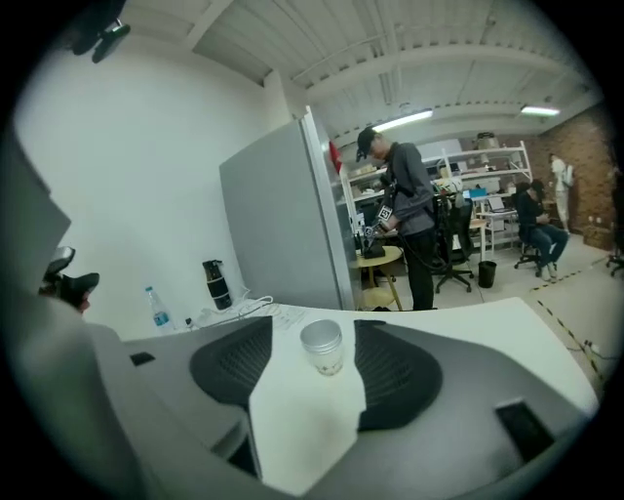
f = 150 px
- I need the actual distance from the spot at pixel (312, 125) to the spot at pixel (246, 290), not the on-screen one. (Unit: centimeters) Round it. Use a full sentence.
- As the crow flies, the spot at pixel (312, 125) to the spot at pixel (246, 290) is 87 cm.
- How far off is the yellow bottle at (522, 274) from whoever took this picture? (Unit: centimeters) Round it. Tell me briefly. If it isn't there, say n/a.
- n/a
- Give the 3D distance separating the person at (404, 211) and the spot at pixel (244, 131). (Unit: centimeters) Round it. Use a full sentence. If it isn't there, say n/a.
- As the crow flies, the person at (404, 211) to the spot at pixel (244, 131) is 135 cm.
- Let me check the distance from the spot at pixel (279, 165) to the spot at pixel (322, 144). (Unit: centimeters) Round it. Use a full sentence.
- In the real scene, the spot at pixel (279, 165) and the spot at pixel (322, 144) are separated by 19 cm, point to point.
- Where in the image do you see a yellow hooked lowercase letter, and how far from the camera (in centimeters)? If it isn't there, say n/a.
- n/a
